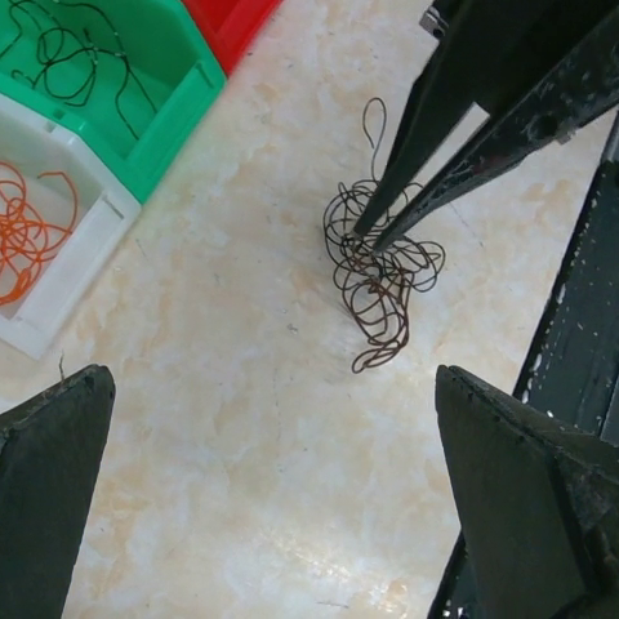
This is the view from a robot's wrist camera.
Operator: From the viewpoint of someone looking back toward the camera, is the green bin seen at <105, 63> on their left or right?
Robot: right
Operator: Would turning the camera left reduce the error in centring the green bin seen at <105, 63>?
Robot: yes
